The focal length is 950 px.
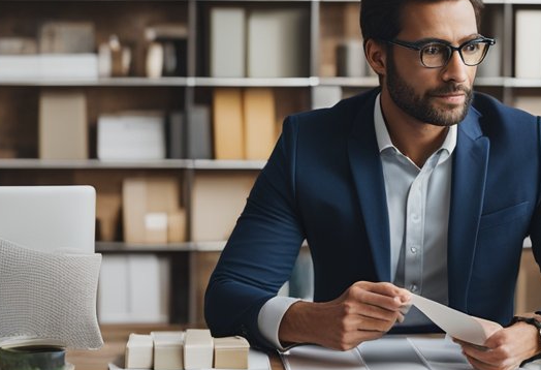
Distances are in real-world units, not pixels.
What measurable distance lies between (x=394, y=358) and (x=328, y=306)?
0.14 meters

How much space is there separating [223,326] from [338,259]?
1.20 ft

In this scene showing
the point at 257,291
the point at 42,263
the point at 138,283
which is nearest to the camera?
the point at 42,263

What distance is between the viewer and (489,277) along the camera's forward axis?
197 centimetres

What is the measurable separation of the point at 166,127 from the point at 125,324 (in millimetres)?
868

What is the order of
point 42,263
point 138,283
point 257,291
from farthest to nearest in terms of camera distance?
point 138,283 > point 257,291 > point 42,263

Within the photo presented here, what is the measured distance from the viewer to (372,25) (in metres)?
2.04

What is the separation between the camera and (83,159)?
4.07m

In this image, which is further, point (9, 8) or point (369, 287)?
point (9, 8)

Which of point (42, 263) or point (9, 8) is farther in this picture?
point (9, 8)

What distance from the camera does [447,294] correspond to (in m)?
2.01

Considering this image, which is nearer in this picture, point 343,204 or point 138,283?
point 343,204

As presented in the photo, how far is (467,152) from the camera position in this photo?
1.97 metres

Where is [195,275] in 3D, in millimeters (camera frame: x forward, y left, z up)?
(4097, 325, -392)

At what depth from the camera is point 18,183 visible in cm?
423

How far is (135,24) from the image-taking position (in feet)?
13.9

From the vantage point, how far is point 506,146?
6.53 ft

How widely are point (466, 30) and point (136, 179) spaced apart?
7.91 ft

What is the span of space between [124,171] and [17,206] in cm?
271

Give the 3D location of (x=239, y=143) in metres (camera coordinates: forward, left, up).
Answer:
(4.09, 0.14, 0.18)

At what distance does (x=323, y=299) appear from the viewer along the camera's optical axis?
81.3 inches

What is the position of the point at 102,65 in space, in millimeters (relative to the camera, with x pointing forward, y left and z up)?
(4058, 718, 509)

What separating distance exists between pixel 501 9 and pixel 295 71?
91cm
